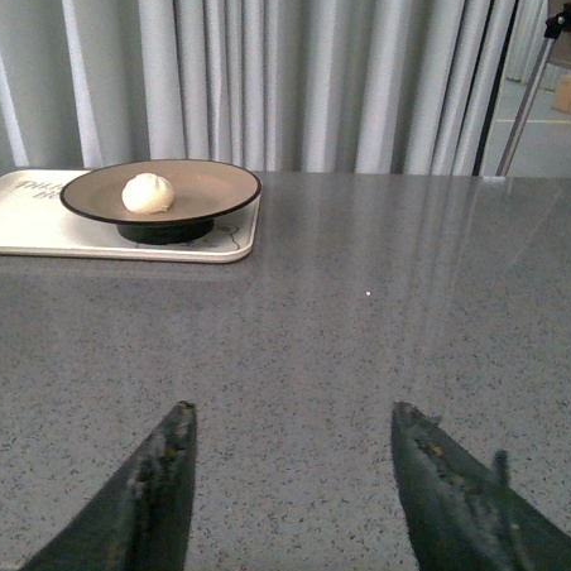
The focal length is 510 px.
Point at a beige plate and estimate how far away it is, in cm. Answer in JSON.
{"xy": [210, 188], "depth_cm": 63.1}
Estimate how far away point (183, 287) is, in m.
0.478
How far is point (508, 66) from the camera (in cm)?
73.0
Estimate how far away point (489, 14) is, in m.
0.680
